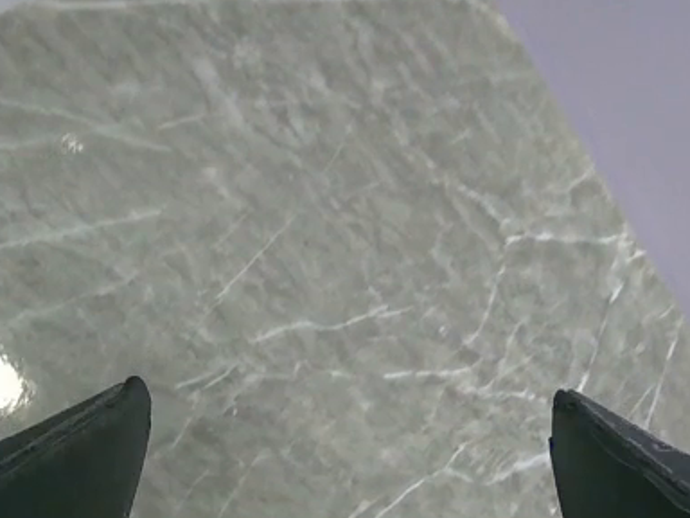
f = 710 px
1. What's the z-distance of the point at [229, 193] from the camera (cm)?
44.8
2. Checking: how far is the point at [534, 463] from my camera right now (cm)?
54.7
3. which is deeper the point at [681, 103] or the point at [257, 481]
point at [681, 103]
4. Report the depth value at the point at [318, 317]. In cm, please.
46.4
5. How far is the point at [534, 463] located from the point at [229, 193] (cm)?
31.9
